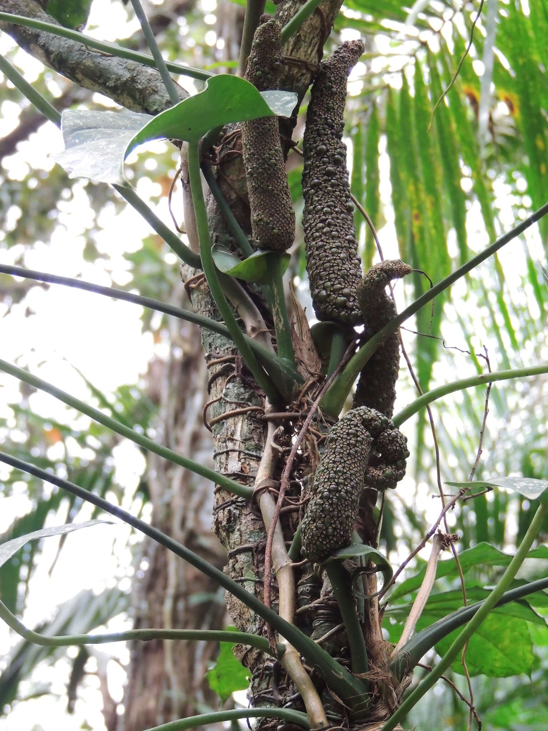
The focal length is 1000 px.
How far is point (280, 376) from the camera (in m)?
0.72
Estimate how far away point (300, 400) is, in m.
0.72
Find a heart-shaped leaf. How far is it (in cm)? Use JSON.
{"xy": [176, 122], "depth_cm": 56.5}
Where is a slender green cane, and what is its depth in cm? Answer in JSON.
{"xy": [215, 278], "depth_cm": 67.5}
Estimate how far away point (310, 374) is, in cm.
72.6
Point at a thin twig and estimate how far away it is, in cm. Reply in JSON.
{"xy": [286, 474], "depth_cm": 68.8}
